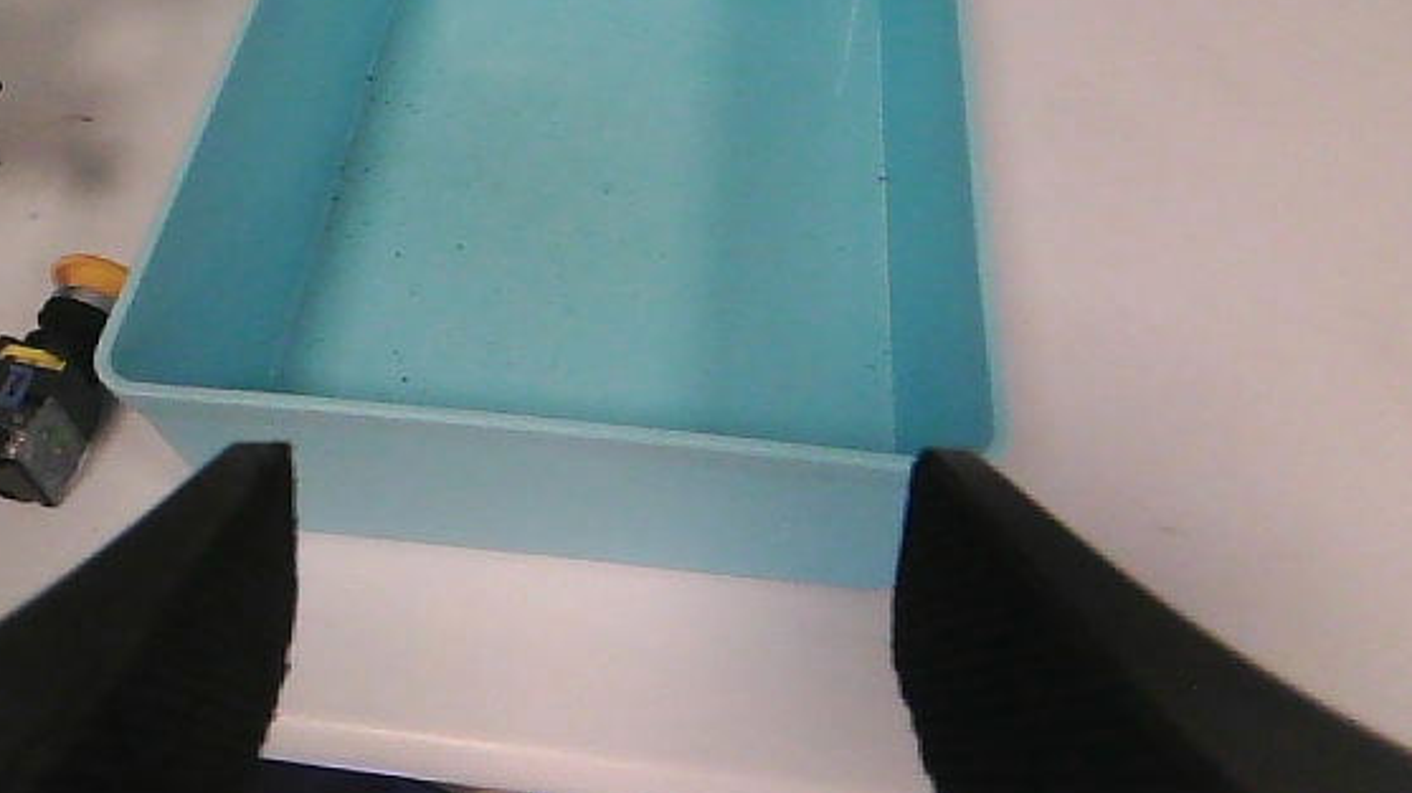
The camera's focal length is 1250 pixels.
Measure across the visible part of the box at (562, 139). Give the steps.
Physical size ≈ 23.5 cm
Endpoints: (211, 105), (970, 180)
Size in the image = √((970 - 211)² + (180 - 105)²) = 763 px
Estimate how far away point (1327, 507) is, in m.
0.416
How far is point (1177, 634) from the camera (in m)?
0.083
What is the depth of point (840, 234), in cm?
48.1
